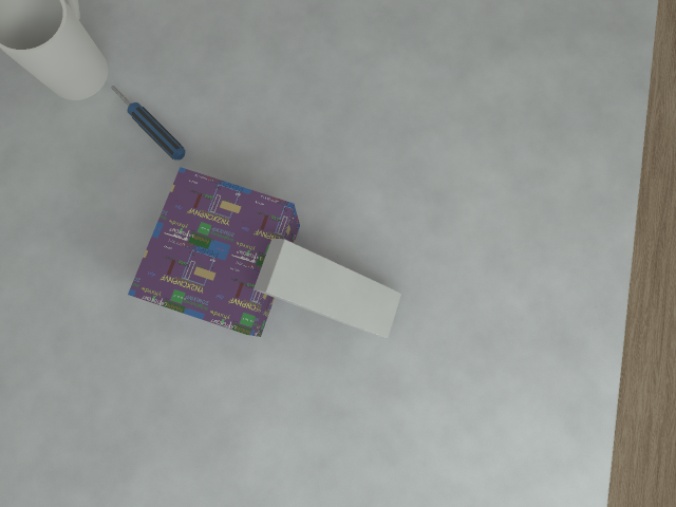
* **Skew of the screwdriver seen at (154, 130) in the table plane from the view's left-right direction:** 45°
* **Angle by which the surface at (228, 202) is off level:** 0°
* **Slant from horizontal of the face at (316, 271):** 37°
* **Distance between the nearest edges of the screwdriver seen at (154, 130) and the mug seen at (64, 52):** 0.013 metres
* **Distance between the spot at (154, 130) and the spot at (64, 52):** 0.097 metres
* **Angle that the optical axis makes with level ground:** 79°
